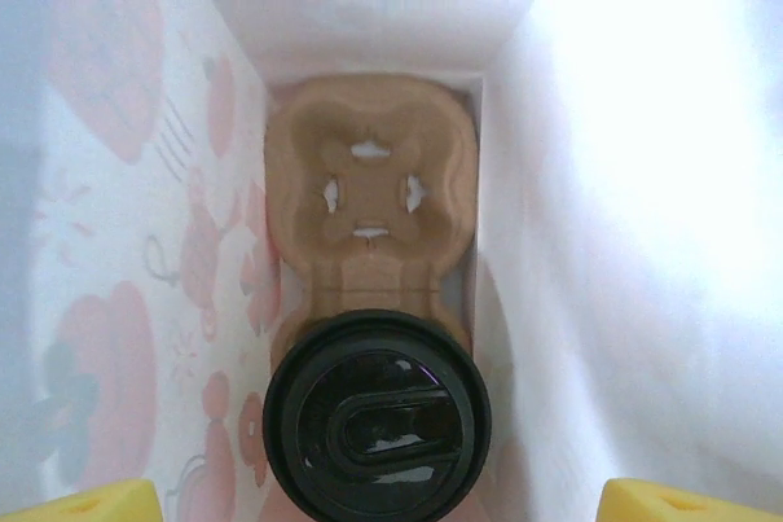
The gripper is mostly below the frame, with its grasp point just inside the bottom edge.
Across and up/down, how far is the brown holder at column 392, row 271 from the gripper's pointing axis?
right 0.9 cm; down 2.5 cm
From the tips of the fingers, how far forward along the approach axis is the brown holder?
18.1 cm
